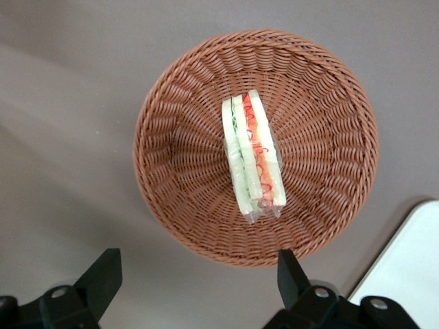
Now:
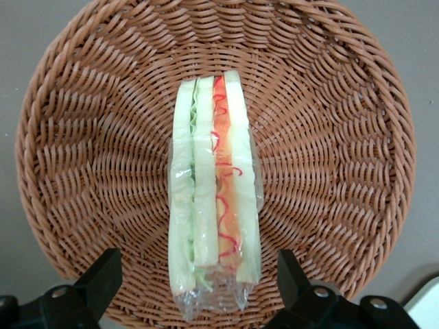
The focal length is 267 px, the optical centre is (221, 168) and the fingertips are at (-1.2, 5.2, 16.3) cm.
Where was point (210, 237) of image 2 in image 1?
[257, 184]
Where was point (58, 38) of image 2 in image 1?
[152, 89]
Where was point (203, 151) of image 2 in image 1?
[244, 142]
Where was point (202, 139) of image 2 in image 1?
[242, 135]
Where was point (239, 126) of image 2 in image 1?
[262, 124]
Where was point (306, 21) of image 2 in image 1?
[294, 54]
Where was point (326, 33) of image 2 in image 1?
[307, 59]
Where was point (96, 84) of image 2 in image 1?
[170, 111]
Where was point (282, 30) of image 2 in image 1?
[280, 60]
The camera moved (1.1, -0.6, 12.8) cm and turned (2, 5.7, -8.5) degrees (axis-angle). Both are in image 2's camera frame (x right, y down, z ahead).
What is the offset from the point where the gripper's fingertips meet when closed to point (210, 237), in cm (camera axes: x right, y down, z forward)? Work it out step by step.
Same point in image 1: (257, 184)
Lens distortion: small
Corrected for the turn = (257, 184) rotated by (-2, -5.7, 8.5) degrees = (227, 196)
Shift in y = 196 − 237 = -41 px
Pixels from centre = 196 − 168 = 28 px
Depth = (focal length × move down − pixels from centre × move ahead) / shift = (267 × (-0.6) − 28 × 12.8) / (-41) = (-160.2 − 358.4) / (-41) = -518.6 / (-41) = 12.6 cm
Right of the camera = (x − centre x) × depth / focal length = (210 − 221) × 12.6 / 267 = -0.5 cm
Down from the camera = (y − centre y) × depth / focal length = (237 − 168) × 12.6 / 267 = 3.3 cm
Offset = (right, down, depth) − fingertips = (-0.5, 3.3, 12.6) − (-1.2, 5.2, 16.3) = (0.7, -1.9, -3.7) cm
If I closed now, would that point be between the fingertips? no
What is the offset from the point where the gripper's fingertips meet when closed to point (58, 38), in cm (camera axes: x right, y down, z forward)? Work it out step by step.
Same point in image 1: (152, 89)
Lens distortion: small
Corrected for the turn = (152, 89) rotated by (-2, -5.7, 8.5) degrees = (136, 85)
Shift in x = 136 − 58 = 78 px
Pixels from centre = 136 − 221 = -85 px
Depth = (focal length × move right − pixels from centre × move ahead) / shift = (267 × 1.1 − (-85) × 12.8) / 78 = (293.7 − (-1088)) / 78 = 1381.7 / 78 = 17.7 cm
Right of the camera = (x − centre x) × depth / focal length = (58 − 221) × 17.7 / 267 = -10.8 cm
Down from the camera = (y − centre y) × depth / focal length = (38 − 168) × 17.7 / 267 = -8.6 cm
Offset = (right, down, depth) − fingertips = (-10.8, -8.6, 17.7) − (-1.2, 5.2, 16.3) = (-9.6, -13.8, 1.4) cm
If I closed now, would that point be between the fingertips? no
